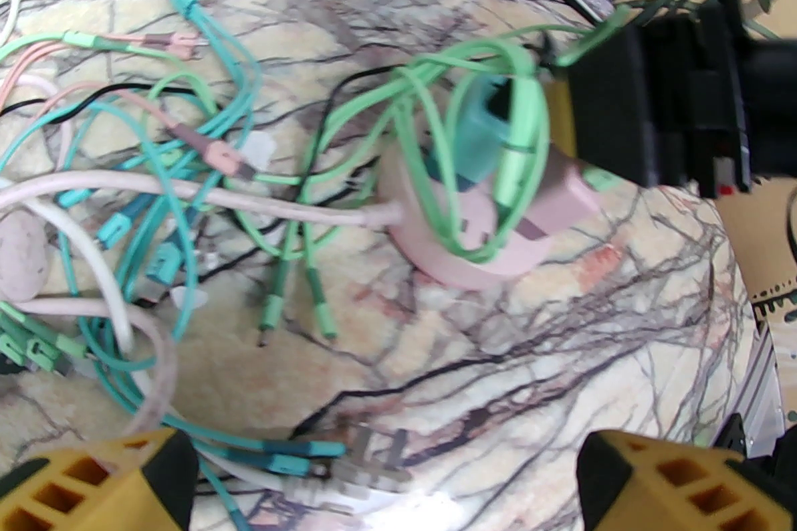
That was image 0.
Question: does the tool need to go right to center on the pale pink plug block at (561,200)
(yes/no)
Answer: Yes

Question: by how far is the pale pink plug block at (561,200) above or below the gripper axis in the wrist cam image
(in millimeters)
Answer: Roughly 16 mm up.

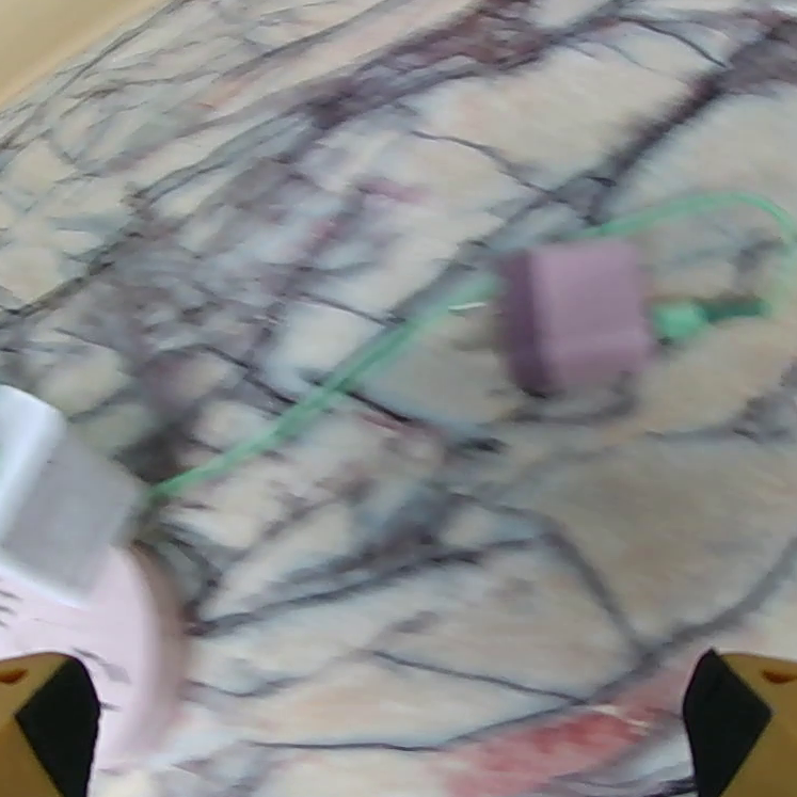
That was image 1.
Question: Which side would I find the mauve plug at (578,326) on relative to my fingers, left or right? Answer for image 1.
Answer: Confirmed: right.

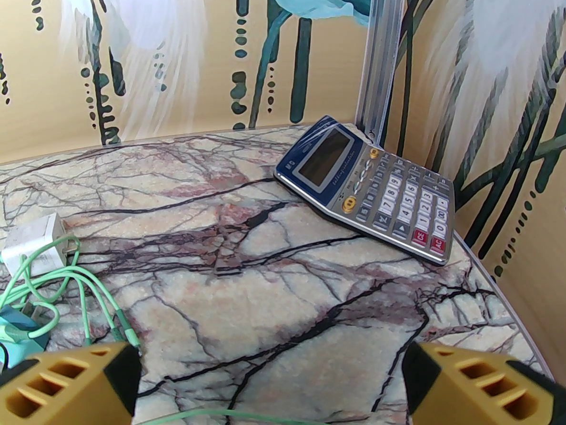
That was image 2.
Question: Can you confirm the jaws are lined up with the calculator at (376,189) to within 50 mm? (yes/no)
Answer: No

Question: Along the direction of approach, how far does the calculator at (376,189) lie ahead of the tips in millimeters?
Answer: 205 mm.

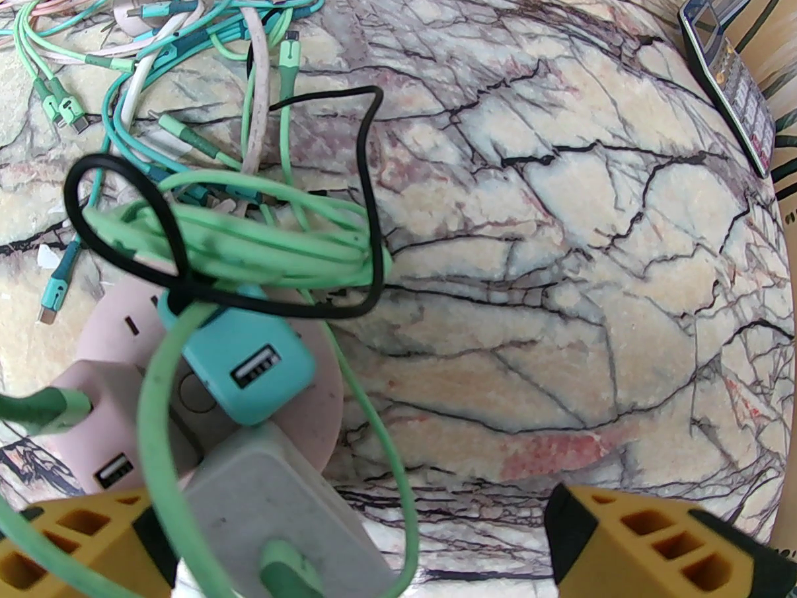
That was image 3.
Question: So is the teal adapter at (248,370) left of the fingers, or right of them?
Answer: Going by the photo, left.

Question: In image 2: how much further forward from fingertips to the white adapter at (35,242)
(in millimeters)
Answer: 94 mm.

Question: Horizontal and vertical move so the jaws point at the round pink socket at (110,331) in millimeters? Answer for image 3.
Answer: The move is 92 mm left and 3 mm up.

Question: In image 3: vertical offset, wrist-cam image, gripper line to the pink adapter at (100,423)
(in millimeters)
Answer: Offset is 8 mm up.

